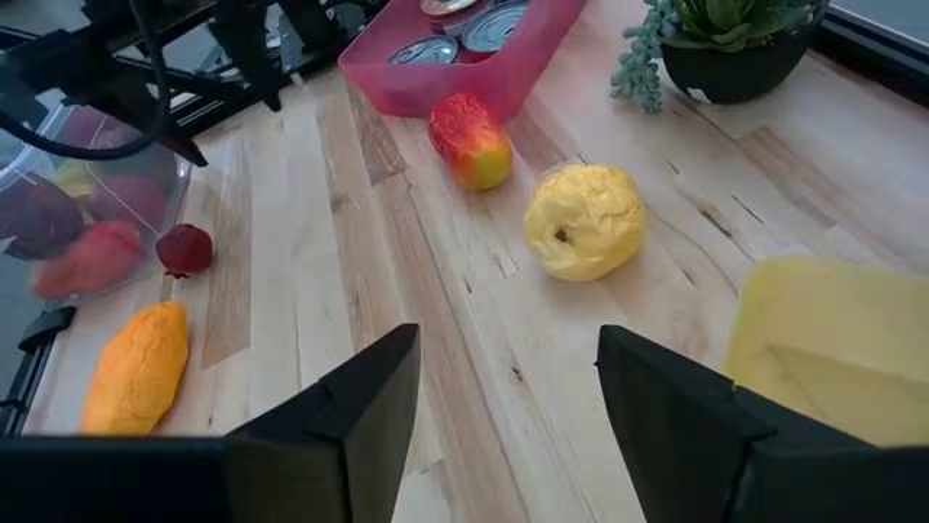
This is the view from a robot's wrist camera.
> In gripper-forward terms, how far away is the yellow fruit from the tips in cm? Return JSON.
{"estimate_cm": 16.0}
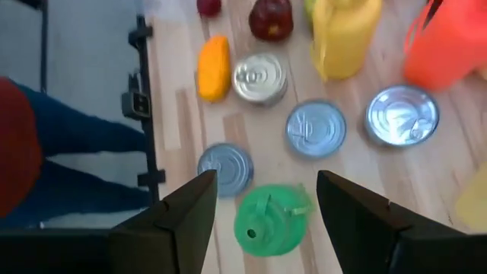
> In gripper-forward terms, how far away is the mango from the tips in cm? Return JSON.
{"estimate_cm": 32.9}
